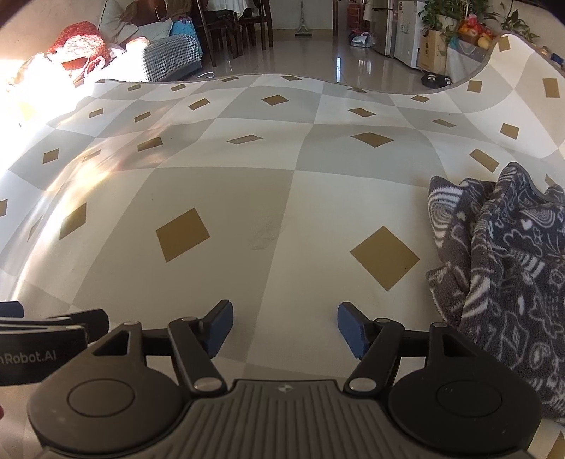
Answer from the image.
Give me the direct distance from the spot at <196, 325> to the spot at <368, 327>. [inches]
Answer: 2.6 in
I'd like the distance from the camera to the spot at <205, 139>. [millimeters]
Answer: 360 mm
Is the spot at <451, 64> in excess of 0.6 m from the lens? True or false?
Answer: true
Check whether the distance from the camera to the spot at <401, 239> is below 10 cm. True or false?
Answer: false
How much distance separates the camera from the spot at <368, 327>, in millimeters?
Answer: 95 mm
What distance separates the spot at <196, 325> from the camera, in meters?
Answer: 0.097 m
